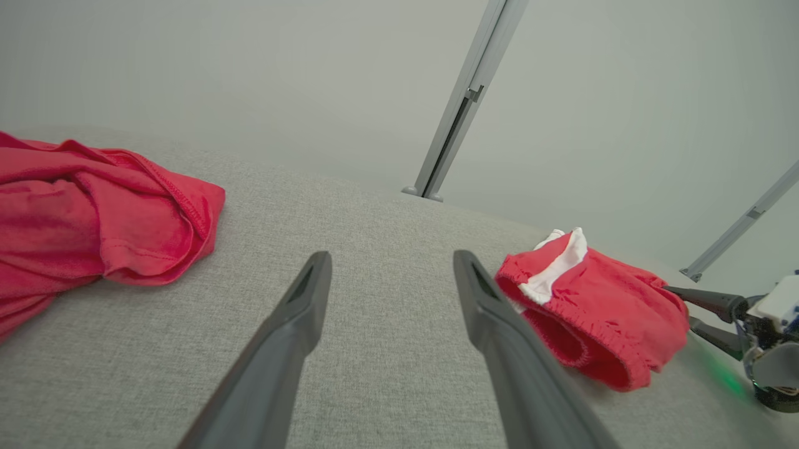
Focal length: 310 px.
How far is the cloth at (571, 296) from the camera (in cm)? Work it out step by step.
True span ≈ 14.5 cm
Edge pixels: (507, 256), (670, 358)
Span in the image = √((670 − 507)² + (358 − 256)²) = 192 px
Depth = focal length × true span ÷ span in the image = 310 × 14.5 ÷ 192 = 23.4 cm
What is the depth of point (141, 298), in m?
0.170
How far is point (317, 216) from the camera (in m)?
0.292
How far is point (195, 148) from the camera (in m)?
0.349
